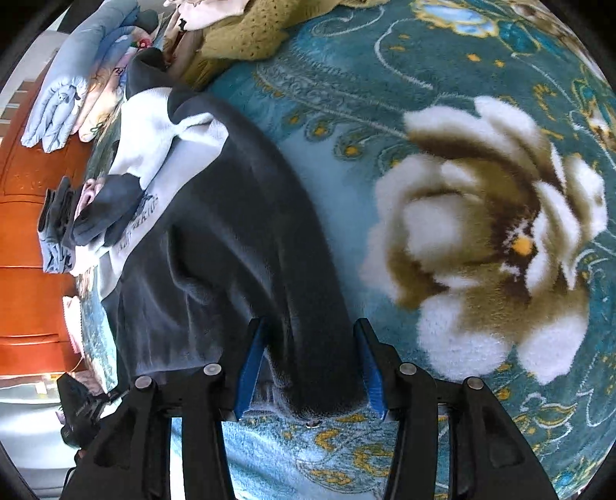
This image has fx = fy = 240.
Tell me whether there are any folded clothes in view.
Yes, several folded items.

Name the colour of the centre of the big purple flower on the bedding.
The flower is white and brown, not purple; its centre is yellow-orange.

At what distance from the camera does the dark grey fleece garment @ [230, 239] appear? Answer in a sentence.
The dark grey fleece garment @ [230, 239] sits about 143 millimetres away.

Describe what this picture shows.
A black two-fingered gripper with blue pads is at a dark fleece garment lying on a teal floral blanket, with other clothes piled and folded nearby.

